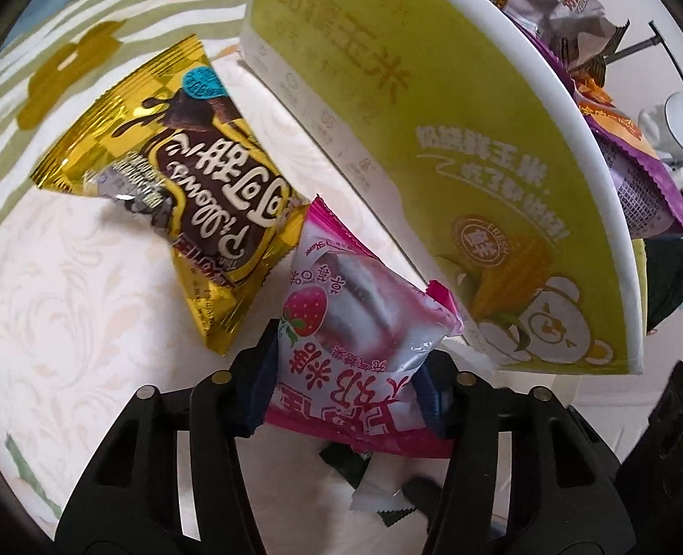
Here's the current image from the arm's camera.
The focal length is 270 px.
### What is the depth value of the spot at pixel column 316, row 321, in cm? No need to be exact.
Approx. 9 cm.

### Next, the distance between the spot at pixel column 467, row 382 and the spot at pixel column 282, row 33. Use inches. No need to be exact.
Approx. 7 in.

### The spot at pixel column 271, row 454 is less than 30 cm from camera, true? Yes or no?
Yes.

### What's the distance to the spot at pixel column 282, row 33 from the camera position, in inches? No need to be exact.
Approx. 4 in.

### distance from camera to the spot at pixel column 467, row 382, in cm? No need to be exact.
Approx. 7 cm.

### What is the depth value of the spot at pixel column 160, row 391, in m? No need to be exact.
Approx. 0.11 m.

